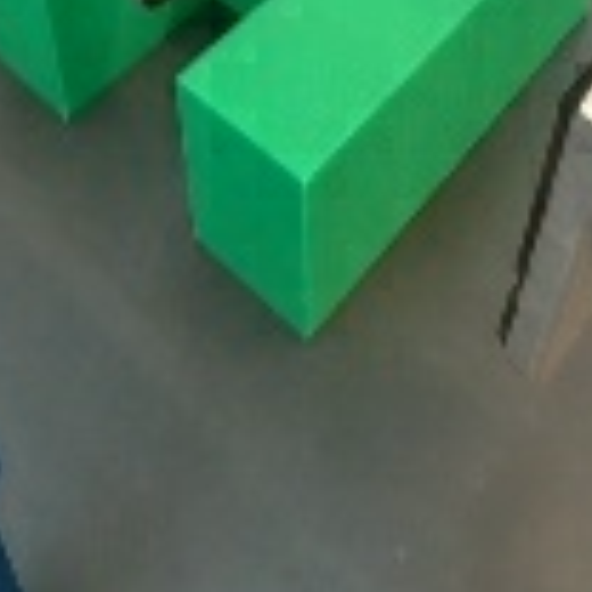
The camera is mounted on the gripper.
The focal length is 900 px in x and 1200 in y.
distance from camera to pixel (293, 167) = 5.5 inches
farther from lens, pixel (583, 196) or pixel (424, 202) = pixel (424, 202)
pixel (583, 48) distance from lens = 8.0 inches
